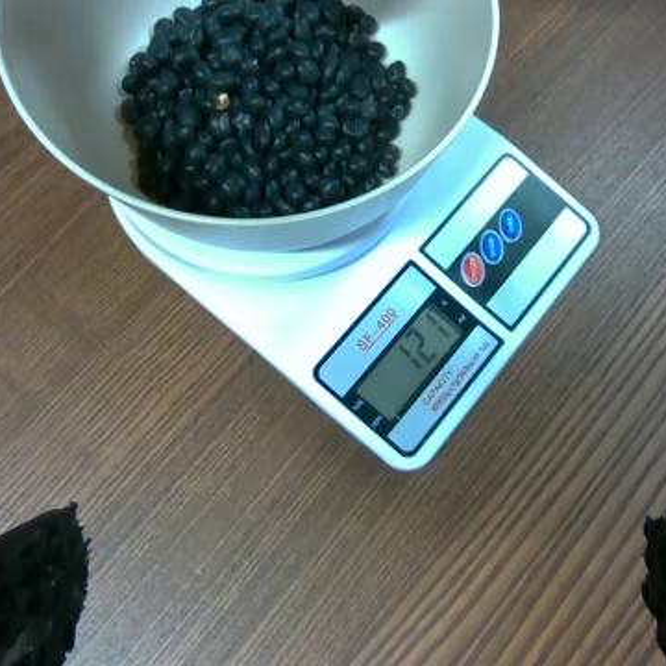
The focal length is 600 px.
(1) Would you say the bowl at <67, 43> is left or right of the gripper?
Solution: Left
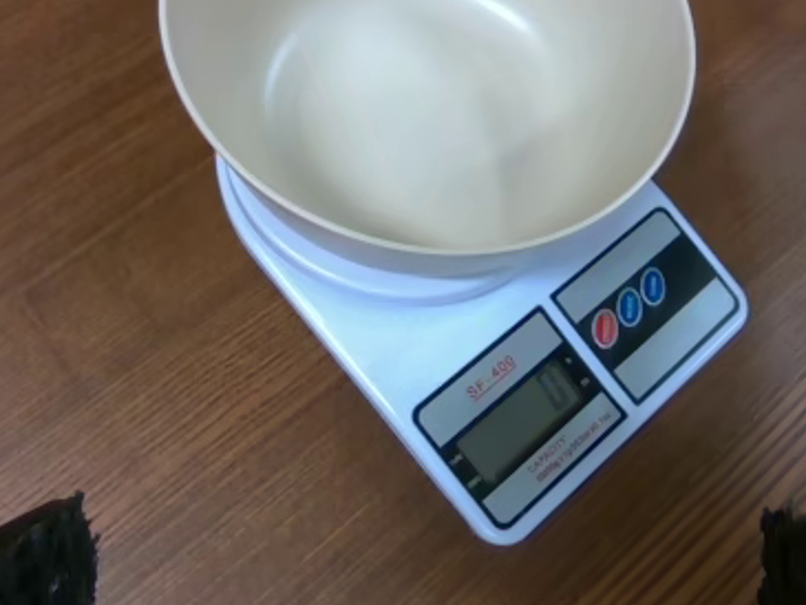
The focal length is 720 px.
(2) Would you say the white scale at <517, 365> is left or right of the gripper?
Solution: Right
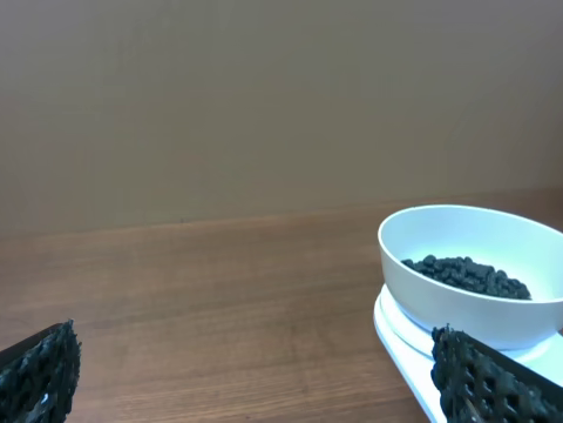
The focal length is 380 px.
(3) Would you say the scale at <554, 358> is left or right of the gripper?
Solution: Right
